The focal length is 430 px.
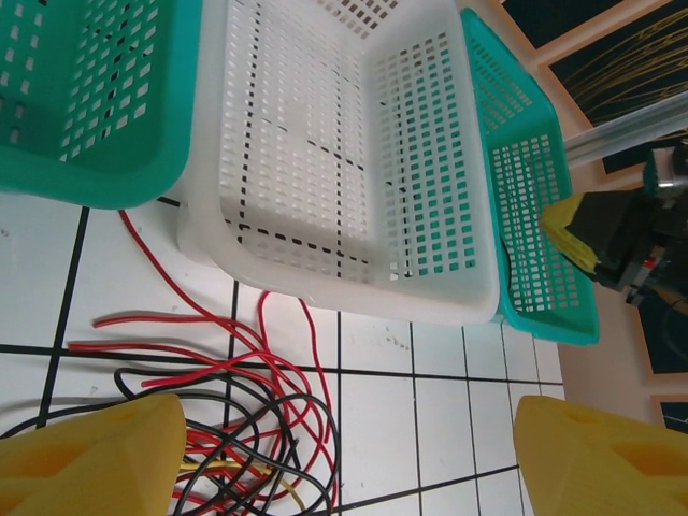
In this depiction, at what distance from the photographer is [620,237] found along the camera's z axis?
332 millimetres

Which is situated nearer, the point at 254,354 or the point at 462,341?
the point at 254,354

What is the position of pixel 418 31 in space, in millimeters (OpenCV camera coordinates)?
(79, -236, 436)

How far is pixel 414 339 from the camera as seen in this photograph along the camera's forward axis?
42.6 centimetres

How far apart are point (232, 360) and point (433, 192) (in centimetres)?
23.2

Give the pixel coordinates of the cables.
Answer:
(247, 376)

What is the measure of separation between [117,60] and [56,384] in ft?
0.53

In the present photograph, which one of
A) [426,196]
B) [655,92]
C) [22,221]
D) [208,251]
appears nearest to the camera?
[208,251]

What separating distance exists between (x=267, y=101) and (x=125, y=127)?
194mm

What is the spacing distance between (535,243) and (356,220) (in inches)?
12.20

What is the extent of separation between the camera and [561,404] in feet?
0.28

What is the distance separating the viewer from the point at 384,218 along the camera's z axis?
408 mm

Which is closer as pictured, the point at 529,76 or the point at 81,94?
the point at 81,94

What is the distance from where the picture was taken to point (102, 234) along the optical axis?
0.794 ft

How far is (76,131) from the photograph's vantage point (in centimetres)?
21.0

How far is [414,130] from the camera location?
41.9 cm

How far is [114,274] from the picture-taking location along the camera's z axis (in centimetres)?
24.2

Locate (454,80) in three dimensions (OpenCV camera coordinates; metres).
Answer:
(0.107, -0.173, 0.405)
